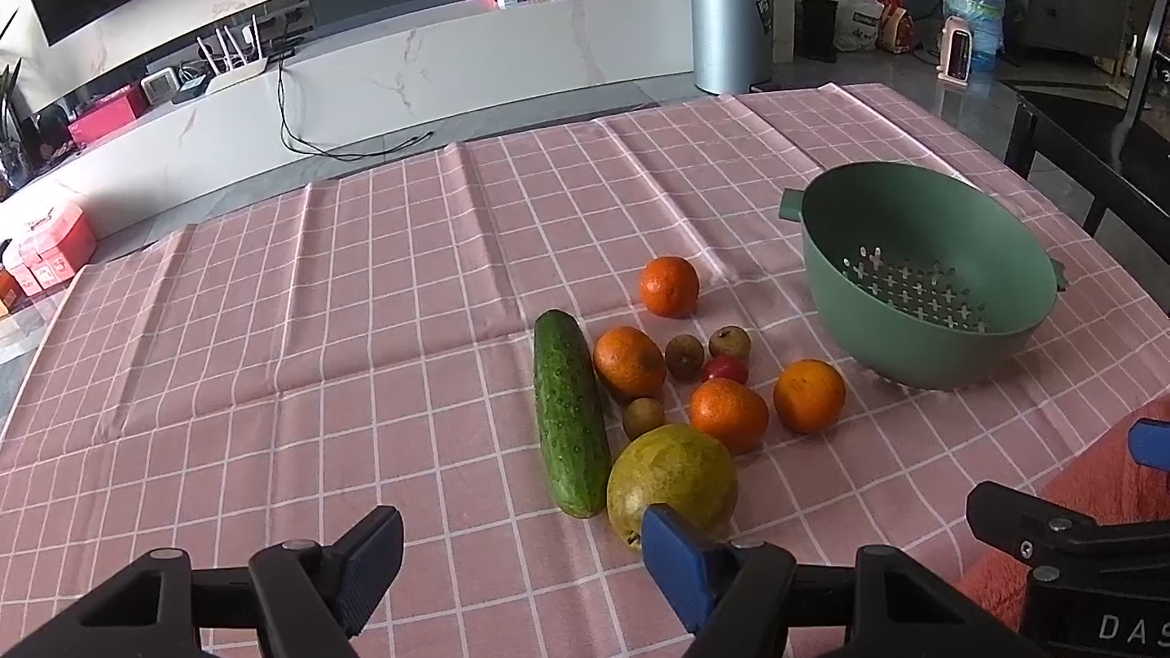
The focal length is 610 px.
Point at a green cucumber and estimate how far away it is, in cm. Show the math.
Location: (569, 418)
Endpoints: (536, 420), (601, 408)
Size in pixels = sqrt((601 - 536)^2 + (420 - 408)^2) = 66 px
True size: about 3.8 cm
Distance = focal length * true size / size in pixels = 610 * 3.8 / 66 = 35.1 cm
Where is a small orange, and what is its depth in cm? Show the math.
Location: (670, 282)
Endpoints: (669, 256), (669, 317)
Size in pixels = 317 - 256 = 61 px
True size: about 4.2 cm
Distance = focal length * true size / size in pixels = 610 * 4.2 / 61 = 42.0 cm
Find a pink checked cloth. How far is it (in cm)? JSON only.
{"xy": [316, 355], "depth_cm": 44.8}
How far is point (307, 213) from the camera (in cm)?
61.4
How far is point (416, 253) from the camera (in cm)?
52.9
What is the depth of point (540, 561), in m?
0.31
